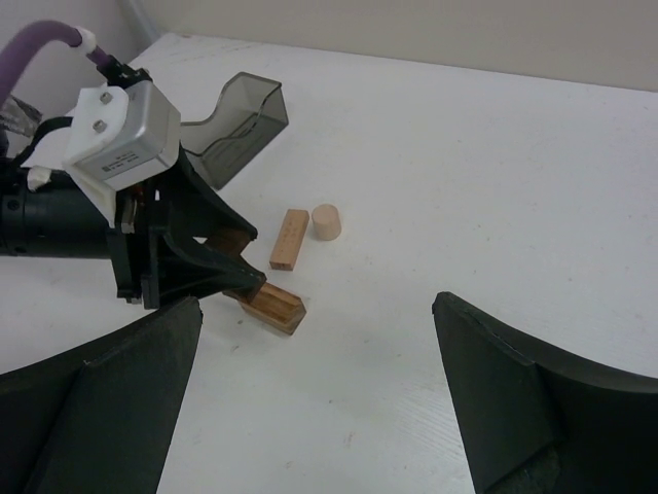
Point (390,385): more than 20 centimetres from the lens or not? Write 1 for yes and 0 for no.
1
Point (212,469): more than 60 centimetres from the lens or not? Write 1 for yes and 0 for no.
0
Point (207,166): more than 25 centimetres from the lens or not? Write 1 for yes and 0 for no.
1
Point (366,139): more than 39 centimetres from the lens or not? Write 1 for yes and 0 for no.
1
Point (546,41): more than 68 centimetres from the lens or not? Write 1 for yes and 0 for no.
0
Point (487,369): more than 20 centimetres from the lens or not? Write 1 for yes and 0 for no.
0
